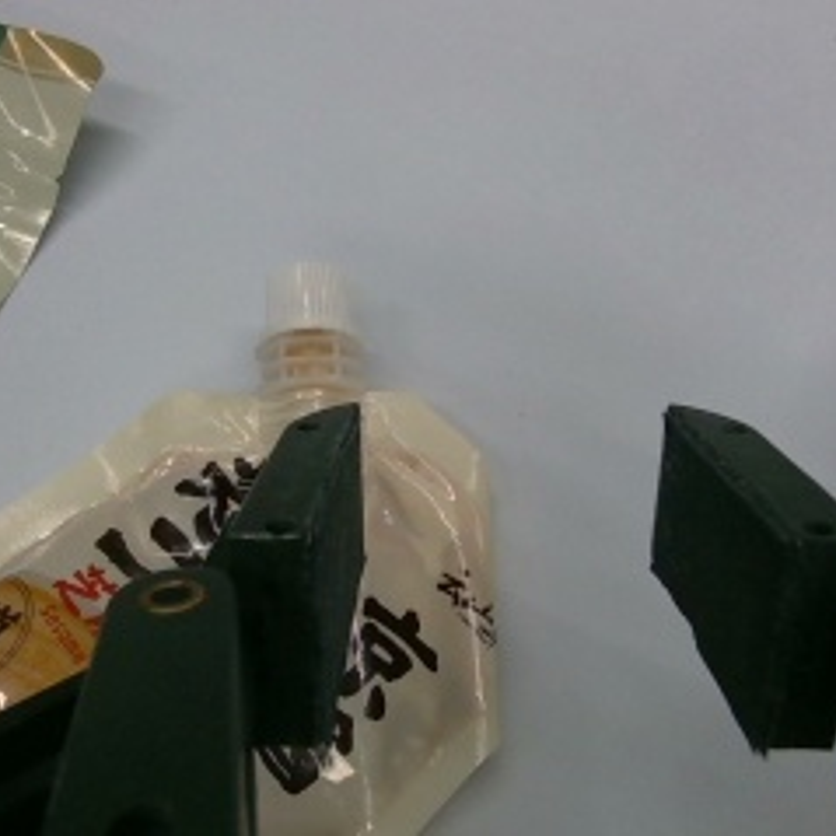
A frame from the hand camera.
| true width of the white cap | 1.9 cm |
